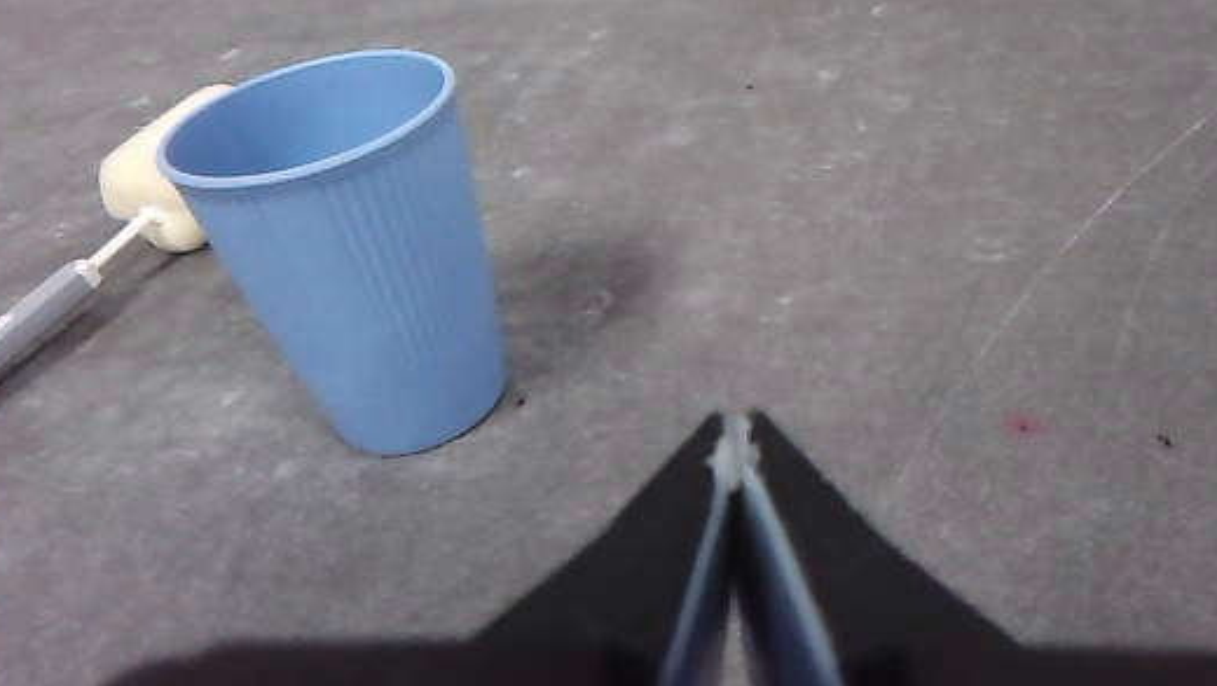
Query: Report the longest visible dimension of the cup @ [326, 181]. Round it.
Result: Roughly 12 centimetres.
